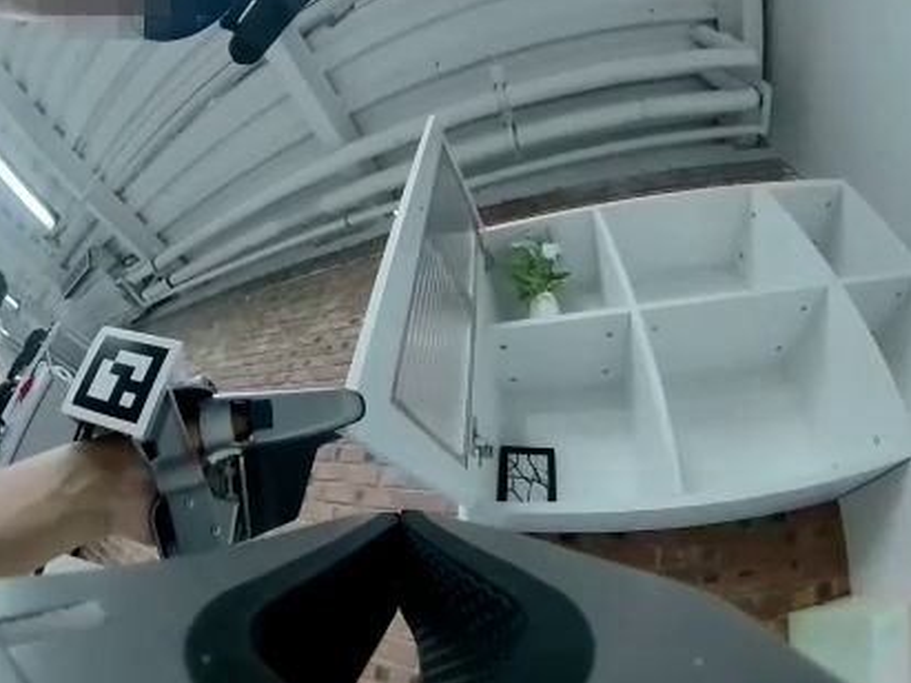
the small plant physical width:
126 millimeters
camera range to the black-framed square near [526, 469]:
637 millimeters
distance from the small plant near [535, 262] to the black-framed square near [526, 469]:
470 millimeters
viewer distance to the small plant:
753 millimeters
